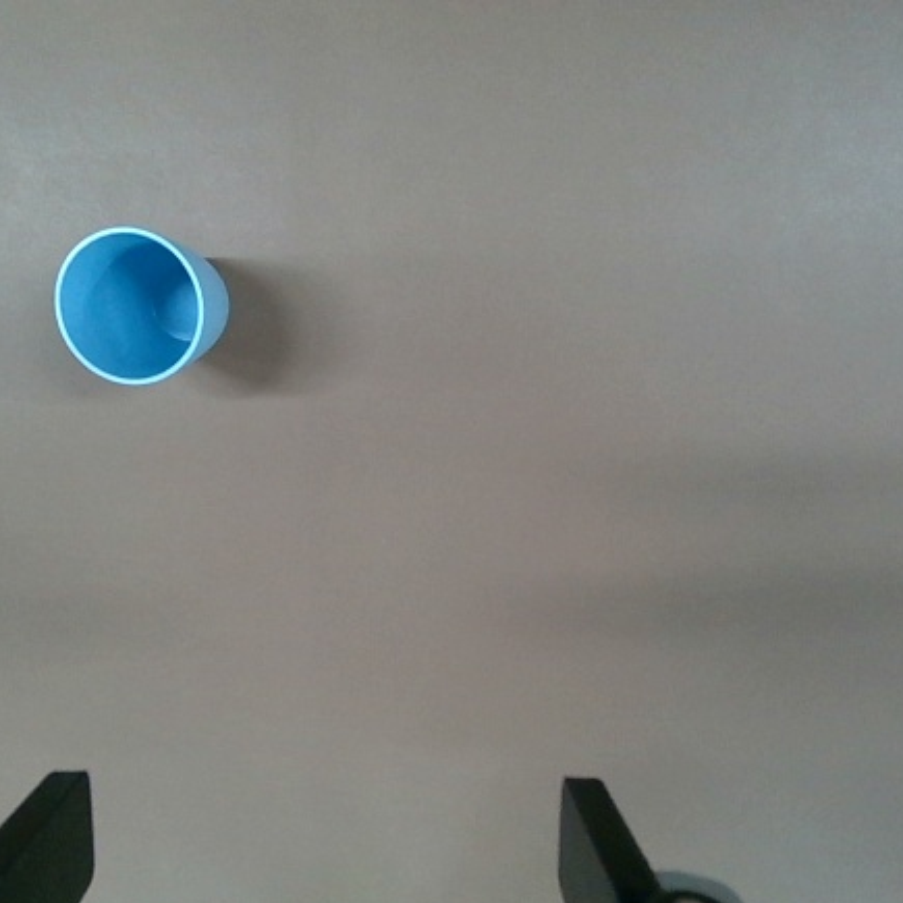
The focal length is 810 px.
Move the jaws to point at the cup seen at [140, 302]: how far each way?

140 mm left, 144 mm up

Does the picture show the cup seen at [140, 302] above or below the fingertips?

Above

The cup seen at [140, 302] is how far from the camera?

About 500 mm

